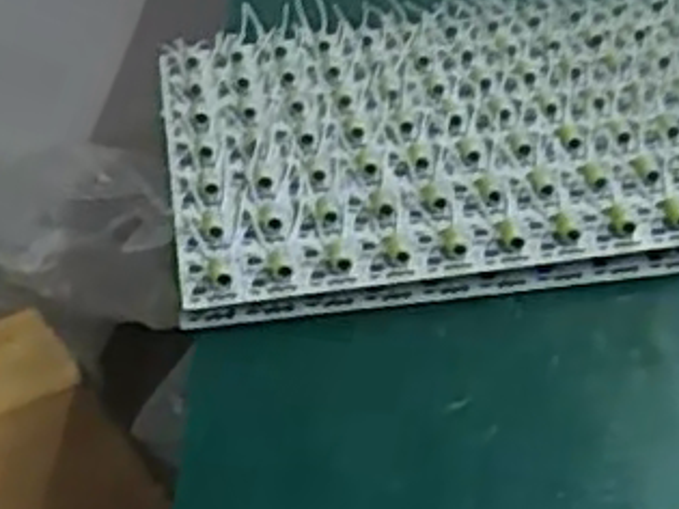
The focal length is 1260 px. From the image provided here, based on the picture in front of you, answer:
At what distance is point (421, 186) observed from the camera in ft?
1.709

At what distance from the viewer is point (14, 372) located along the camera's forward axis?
0.804 meters

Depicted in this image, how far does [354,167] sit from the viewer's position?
537mm

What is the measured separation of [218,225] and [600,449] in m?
0.185

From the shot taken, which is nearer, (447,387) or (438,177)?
(447,387)

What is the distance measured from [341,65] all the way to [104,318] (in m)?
0.830

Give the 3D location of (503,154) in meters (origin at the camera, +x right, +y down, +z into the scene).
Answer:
(0.070, -0.043, 0.535)

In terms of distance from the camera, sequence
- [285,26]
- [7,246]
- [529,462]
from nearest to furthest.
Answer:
1. [529,462]
2. [285,26]
3. [7,246]

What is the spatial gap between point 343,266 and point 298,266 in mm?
18

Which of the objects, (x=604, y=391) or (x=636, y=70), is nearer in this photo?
(x=604, y=391)

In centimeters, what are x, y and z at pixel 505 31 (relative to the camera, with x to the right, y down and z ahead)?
(8.5, -11.3, 64.3)

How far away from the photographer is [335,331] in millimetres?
464

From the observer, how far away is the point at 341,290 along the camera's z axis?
0.473 metres

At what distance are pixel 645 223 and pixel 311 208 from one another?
0.133m

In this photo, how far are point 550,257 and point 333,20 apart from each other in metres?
0.248

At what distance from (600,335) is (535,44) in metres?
0.220

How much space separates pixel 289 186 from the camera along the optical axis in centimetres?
53.0

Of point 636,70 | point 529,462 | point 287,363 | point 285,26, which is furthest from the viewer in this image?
point 285,26

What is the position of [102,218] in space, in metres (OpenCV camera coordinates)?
(-0.261, -0.039, 1.405)

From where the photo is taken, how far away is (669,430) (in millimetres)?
402

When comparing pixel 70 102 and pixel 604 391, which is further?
pixel 70 102

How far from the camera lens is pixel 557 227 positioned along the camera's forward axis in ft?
1.601

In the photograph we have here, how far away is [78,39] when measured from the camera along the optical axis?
1474mm
